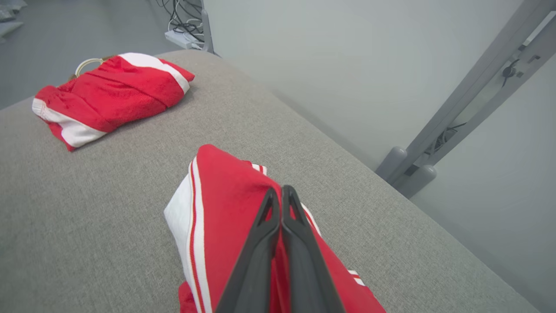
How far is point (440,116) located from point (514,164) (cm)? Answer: approx. 15 centimetres
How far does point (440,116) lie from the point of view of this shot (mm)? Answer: approx. 414 millimetres
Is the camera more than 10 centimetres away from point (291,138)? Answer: yes
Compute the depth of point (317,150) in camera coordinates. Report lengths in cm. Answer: approx. 32 centimetres
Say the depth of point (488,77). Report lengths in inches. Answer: approx. 13 inches
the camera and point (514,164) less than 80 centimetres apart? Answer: yes
